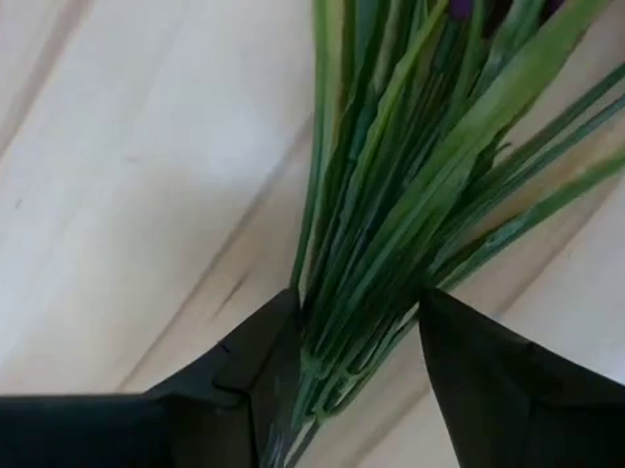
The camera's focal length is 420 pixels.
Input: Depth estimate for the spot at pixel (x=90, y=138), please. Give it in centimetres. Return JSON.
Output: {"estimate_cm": 11.0}
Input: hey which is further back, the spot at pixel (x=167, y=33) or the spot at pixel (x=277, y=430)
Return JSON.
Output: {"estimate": "spot at pixel (x=167, y=33)"}
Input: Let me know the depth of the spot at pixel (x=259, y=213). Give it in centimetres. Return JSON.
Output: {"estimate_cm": 11.3}
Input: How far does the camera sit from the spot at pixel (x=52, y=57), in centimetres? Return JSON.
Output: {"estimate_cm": 10.6}
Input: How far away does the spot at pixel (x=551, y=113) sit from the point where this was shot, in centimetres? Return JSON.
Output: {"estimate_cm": 10.5}
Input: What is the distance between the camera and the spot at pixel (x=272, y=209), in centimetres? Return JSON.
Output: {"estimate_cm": 11.3}
